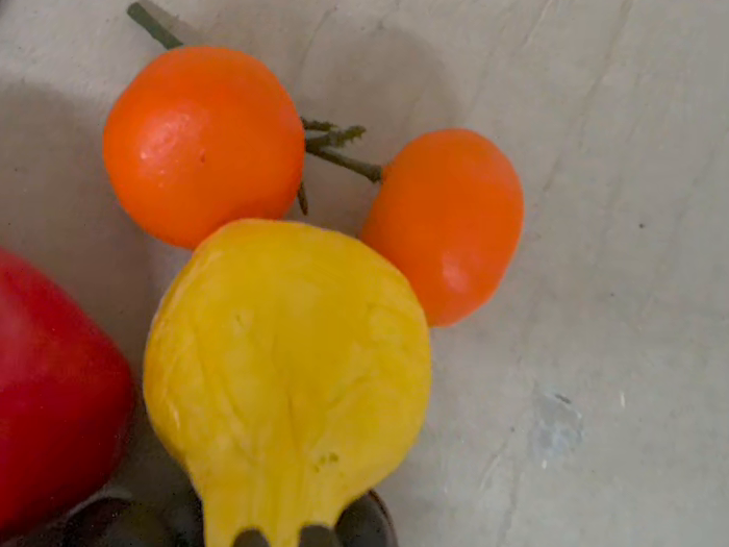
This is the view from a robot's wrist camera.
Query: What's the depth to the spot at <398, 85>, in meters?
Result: About 0.190 m from the camera.
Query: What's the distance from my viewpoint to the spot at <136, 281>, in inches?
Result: 6.4 in.
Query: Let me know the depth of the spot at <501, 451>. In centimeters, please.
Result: 19.6 cm, roughly.
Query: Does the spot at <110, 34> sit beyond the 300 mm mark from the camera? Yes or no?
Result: No.
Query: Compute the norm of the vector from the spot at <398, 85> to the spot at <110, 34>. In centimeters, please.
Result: approx 7.7 cm
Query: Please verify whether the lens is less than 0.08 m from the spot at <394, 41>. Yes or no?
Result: No.
